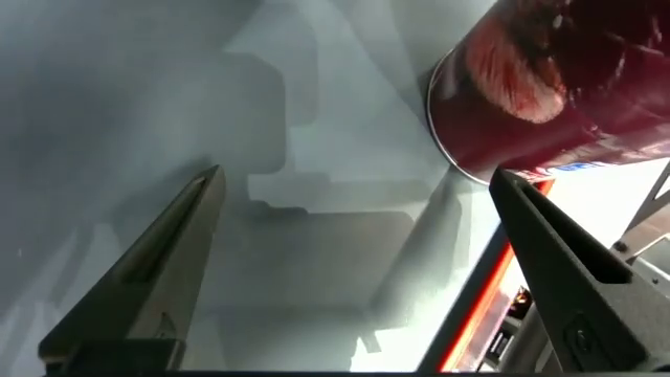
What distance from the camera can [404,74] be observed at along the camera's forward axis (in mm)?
152

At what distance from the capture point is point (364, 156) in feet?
0.481

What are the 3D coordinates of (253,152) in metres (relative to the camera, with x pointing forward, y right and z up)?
(0.142, -0.033, 0.017)

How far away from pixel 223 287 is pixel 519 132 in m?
0.119

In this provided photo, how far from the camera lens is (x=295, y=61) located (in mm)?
148

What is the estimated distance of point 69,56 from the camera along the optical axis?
139 millimetres

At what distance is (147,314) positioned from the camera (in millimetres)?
72

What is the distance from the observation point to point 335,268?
0.140 metres

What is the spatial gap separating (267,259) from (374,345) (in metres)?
0.056

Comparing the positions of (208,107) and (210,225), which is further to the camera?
(208,107)

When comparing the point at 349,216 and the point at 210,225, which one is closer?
the point at 210,225

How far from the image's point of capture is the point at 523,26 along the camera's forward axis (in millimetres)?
91

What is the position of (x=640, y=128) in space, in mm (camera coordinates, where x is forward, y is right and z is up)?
(79, 71, 15)

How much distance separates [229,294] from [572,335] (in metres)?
0.112

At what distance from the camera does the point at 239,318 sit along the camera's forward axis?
0.135 meters

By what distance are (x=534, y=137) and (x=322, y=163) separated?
7.7 centimetres
